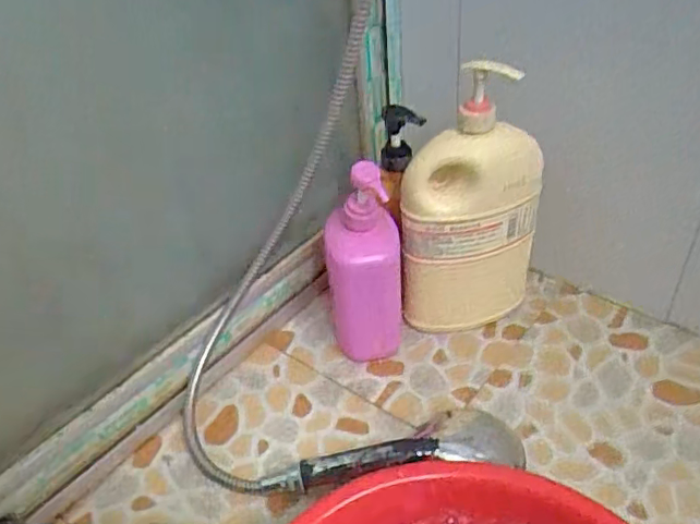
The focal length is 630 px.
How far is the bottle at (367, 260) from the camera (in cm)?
70.8
